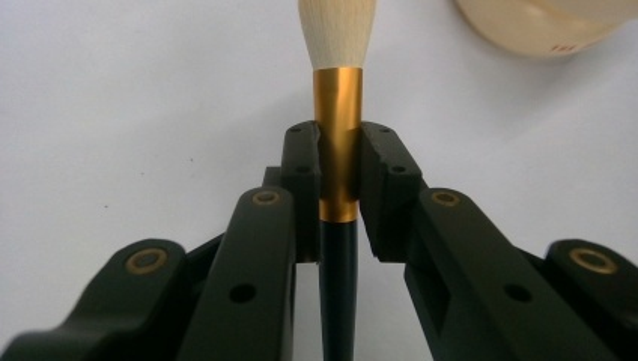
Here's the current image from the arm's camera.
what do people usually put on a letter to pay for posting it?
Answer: a stamp
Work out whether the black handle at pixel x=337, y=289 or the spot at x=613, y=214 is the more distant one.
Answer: the spot at x=613, y=214
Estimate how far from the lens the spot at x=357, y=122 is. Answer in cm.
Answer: ~10.3 centimetres
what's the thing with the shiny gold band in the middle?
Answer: a brush
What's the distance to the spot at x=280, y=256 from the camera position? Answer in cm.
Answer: ~6.0 centimetres
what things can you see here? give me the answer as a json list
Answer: ["brush", "cream rounded object", "black gripper", "white surface"]
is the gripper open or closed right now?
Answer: closed on an object
